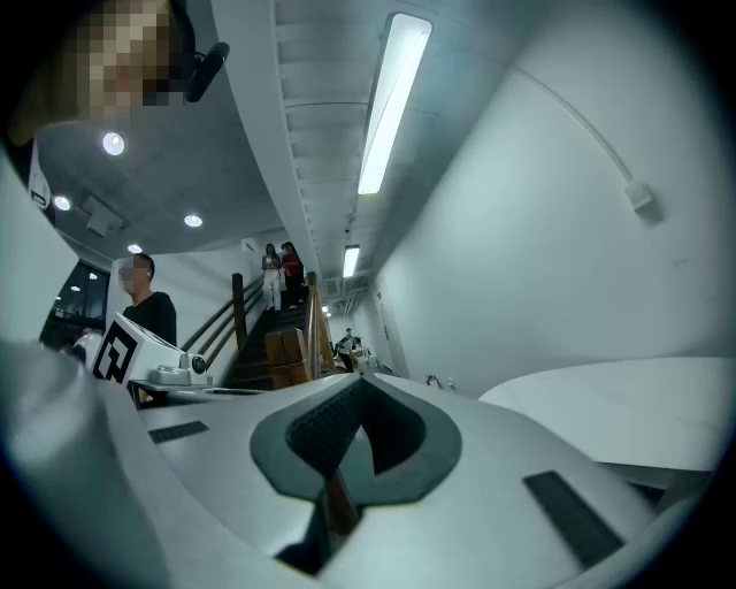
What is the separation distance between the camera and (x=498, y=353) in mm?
1010

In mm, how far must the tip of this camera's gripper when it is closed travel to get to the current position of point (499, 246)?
1139

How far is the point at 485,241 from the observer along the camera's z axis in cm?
96.1

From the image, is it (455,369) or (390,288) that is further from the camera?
(390,288)

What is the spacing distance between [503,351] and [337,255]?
279.8 cm

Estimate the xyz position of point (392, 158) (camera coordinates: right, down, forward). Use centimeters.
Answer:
(22.0, -123.8, 136.1)

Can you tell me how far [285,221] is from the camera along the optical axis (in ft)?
4.98

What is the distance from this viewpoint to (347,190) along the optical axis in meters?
1.64

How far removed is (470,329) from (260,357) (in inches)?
109.22

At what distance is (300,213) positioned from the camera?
1.48 metres

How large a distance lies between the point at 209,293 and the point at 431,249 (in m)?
2.91

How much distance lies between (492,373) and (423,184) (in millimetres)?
1694

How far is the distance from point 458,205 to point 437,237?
373 millimetres

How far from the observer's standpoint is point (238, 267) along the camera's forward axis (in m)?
3.03

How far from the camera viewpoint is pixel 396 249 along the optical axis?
2.37 metres

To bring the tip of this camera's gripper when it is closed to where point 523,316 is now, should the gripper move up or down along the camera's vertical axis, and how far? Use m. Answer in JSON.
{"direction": "down", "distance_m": 0.087}

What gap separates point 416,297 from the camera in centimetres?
209.1

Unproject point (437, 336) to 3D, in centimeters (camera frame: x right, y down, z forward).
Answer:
(74.9, 48.3, 179.0)

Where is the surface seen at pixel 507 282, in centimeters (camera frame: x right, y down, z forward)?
(82.2, -5.8, 86.8)

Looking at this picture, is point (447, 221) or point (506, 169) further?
point (447, 221)

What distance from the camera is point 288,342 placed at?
2.329 ft

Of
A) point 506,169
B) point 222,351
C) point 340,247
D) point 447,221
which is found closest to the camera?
point 506,169

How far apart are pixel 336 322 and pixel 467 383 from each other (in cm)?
490.5

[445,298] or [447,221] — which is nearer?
[447,221]

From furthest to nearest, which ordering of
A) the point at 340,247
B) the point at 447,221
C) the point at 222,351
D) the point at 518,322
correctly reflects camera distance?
the point at 340,247 → the point at 222,351 → the point at 447,221 → the point at 518,322

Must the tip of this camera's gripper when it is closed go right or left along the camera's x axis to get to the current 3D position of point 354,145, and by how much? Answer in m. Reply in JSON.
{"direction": "left", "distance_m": 0.107}

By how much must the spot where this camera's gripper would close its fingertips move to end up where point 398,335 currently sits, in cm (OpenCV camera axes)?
(53.9, 72.2, 293.6)
